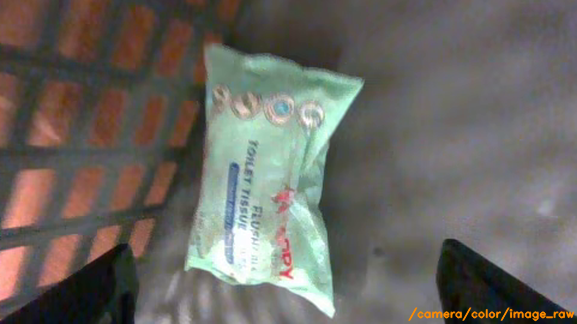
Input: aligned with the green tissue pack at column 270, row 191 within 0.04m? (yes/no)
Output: Yes
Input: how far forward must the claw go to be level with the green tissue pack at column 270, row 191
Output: Approximately 0.069m.
